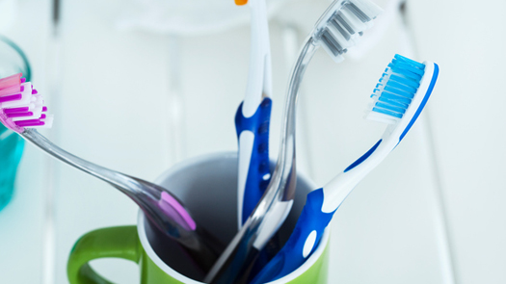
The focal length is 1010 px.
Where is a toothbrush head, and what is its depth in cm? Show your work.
Location: (402, 93)
Edges: (385, 122), (424, 62)
Apparent size = √((424 − 385)² + (122 − 62)²) = 72 px
True size ≈ 3.0 cm
Depth = focal length × true size / apparent size = 1010 × 3.0 / 72 = 42.1 cm
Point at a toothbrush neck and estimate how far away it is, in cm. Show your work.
Location: (291, 116)
Edges: (285, 186), (308, 41)
Apparent size = √((308 − 285)² + (186 − 41)²) = 147 px
True size ≈ 6.4 cm
Depth = focal length × true size / apparent size = 1010 × 6.4 / 147 = 44.0 cm
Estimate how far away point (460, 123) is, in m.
0.608
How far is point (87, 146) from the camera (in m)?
0.611
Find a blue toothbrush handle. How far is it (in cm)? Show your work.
Location: (256, 155)
Edges: (244, 222), (264, 98)
Apparent size = √((264 − 244)² + (222 − 98)²) = 126 px
True size ≈ 5.8 cm
Depth = focal length × true size / apparent size = 1010 × 5.8 / 126 = 46.5 cm
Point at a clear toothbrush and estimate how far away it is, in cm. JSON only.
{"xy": [142, 192], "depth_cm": 43.5}
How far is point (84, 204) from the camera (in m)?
0.582
